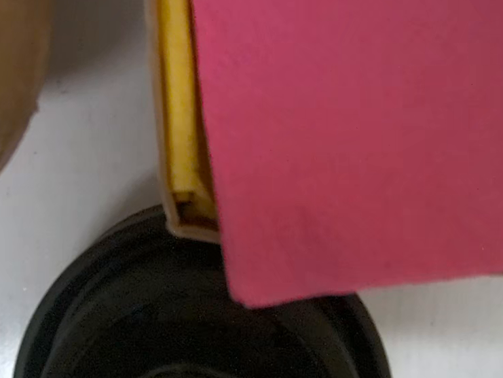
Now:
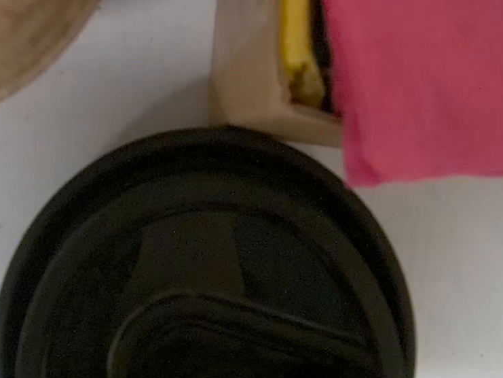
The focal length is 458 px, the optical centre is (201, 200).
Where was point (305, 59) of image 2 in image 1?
[191, 186]
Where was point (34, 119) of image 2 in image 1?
[13, 197]
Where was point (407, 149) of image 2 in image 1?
[278, 270]
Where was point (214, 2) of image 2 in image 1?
hidden
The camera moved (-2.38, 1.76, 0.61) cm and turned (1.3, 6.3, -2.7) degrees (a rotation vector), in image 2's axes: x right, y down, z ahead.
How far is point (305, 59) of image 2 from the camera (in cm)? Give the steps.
Match in image 1: (191, 186)
Lens distortion: small, but non-square pixels can throw off triangulation
Depth ≈ 6.3 cm
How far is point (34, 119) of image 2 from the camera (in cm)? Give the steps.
Match in image 1: (13, 197)
Lens distortion: small, but non-square pixels can throw off triangulation
Depth ≈ 11.1 cm
